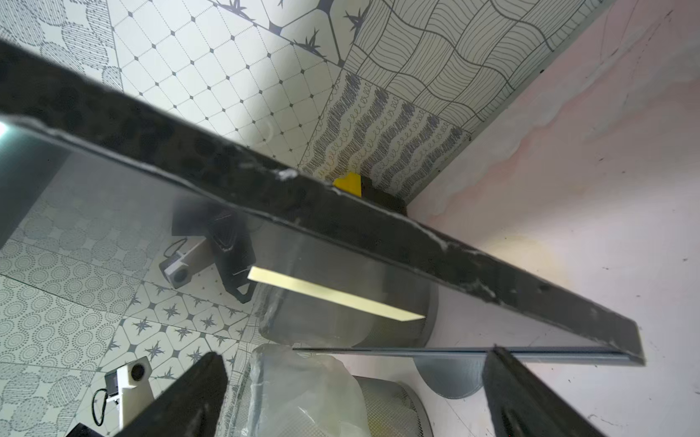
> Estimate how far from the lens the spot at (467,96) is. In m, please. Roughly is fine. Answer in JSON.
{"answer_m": 0.47}
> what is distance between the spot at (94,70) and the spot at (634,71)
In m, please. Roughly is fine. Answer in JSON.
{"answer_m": 0.77}
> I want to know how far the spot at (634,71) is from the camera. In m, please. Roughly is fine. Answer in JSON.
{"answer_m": 0.29}
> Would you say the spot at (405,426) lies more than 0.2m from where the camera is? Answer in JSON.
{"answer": true}
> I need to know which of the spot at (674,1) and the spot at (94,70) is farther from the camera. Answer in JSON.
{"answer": "spot at (94,70)"}
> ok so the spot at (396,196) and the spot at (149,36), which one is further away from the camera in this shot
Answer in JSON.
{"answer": "spot at (396,196)"}
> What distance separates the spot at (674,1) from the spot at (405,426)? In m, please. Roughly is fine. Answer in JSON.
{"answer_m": 0.57}
